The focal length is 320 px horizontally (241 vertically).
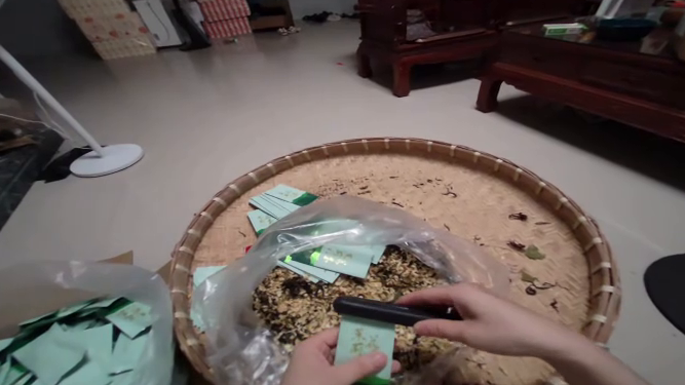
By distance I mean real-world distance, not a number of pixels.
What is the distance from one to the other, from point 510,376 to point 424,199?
0.37 m

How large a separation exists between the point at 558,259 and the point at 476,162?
11.22 inches

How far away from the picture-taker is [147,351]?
0.34 meters

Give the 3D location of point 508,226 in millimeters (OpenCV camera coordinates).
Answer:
(299, 79, 586)

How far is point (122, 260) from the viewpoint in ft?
2.37

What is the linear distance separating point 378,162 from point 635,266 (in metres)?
0.93

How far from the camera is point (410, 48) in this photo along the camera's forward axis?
1.78m

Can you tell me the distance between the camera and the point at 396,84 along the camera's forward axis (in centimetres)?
197.9

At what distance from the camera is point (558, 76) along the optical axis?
4.471 feet

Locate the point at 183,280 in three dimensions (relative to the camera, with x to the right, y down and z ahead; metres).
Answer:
(-0.257, 0.186, 0.533)

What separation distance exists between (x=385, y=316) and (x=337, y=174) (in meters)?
0.50

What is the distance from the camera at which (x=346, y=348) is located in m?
0.33

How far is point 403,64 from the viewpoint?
1.85m

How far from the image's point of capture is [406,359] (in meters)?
0.40

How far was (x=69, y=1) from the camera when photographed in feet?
10.65

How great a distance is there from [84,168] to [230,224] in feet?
5.04

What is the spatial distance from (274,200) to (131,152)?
4.928ft

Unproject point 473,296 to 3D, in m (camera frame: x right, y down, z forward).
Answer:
(0.118, 0.122, 0.298)
